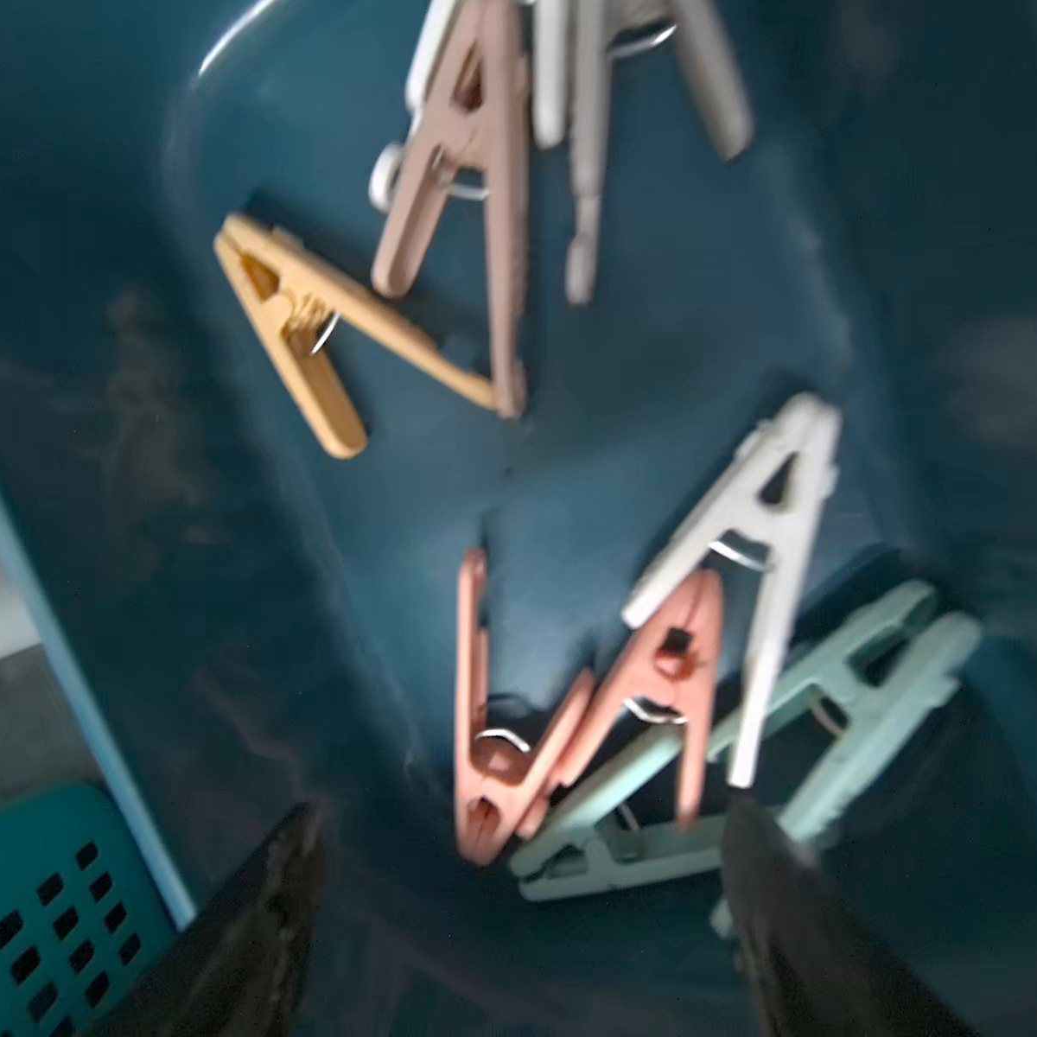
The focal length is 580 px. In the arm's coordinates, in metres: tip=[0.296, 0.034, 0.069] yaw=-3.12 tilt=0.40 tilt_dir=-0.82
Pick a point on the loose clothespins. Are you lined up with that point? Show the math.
Loose clothespins: pixel (557, 746)
Going straight down, the gripper lands at: (566, 696)
Offset right in the image ≈ -0.001 m
Offset up in the image ≈ -0.011 m
Image right, in the arm's axes = (cos(yaw), sin(yaw)) = (cos(-3.12), sin(-3.12)) = (-1.000, -0.022)
Image up, in the arm's axes = (-sin(yaw), cos(yaw)) = (0.022, -1.000)
Move = offset right × image right + offset up × image up = -0.001 × (-1.000, -0.022) + (-0.011) × (0.022, -1.000) = (0.001, 0.011) m
Target = tip + move = (0.296, 0.034) + (0.001, 0.011) = (0.297, 0.045) m
Distance to move = √(0.001² + 0.011²) = 0.011 m
Lined up (within 0.02 m)? 0.011 < 0.02, so yes
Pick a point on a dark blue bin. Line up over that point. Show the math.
Dark blue bin: pixel (56, 539)
Going straight down, the gripper lands at: (566, 696)
Offset right in the image ≈ -0.086 m
Offset up in the image ≈ 0.042 m
Image right, in the arm's axes = (cos(yaw), sin(yaw)) = (cos(-3.12), sin(-3.12)) = (-1.000, -0.022)
Image up, in the arm's axes = (-sin(yaw), cos(yaw)) = (0.022, -1.000)
Move = offset right × image right + offset up × image up = -0.086 × (-1.000, -0.022) + 0.042 × (0.022, -1.000) = (0.087, -0.040) m
Target = tip + move = (0.296, 0.034) + (0.087, -0.040) = (0.383, -0.006) m
Distance to move = √(0.087² + (-0.040)²) = 0.096 m
Already lined up (within 0.02 m)? 0.096 ≥ 0.02, so no
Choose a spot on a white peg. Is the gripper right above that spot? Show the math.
White peg: pixel (765, 539)
Going straight down, the gripper lands at: (566, 696)
Offset right in the image ≈ 0.041 m
Offset up in the image ≈ 0.040 m
Image right, in the arm's axes = (cos(yaw), sin(yaw)) = (cos(-3.12), sin(-3.12)) = (-1.000, -0.022)
Image up, in the arm's axes = (-sin(yaw), cos(yaw)) = (0.022, -1.000)
Move = offset right × image right + offset up × image up = 0.041 × (-1.000, -0.022) + 0.040 × (0.022, -1.000) = (-0.040, -0.041) m
Target = tip + move = (0.296, 0.034) + (-0.040, -0.041) = (0.256, -0.007) m
Distance to move = √((-0.040)² + (-0.041)²) = 0.057 m
Lined up (within 0.02 m)? 0.057 ≥ 0.02, so no
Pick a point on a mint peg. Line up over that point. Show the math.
Mint peg: pixel (900, 656)
Going straight down, the gripper lands at: (566, 696)
Offset right in the image ≈ 0.068 m
Offset up in the image ≈ 0.019 m
Image right, in the arm's axes = (cos(yaw), sin(yaw)) = (cos(-3.12), sin(-3.12)) = (-1.000, -0.022)
Image up, in the arm's axes = (-sin(yaw), cos(yaw)) = (0.022, -1.000)
Move = offset right × image right + offset up × image up = 0.068 × (-1.000, -0.022) + 0.019 × (0.022, -1.000) = (-0.068, -0.020) m
Target = tip + move = (0.296, 0.034) + (-0.068, -0.020) = (0.228, 0.014) m
Distance to move = √((-0.068)² + (-0.020)²) = 0.071 m
Already lined up (within 0.02 m)? 0.071 ≥ 0.02, so no
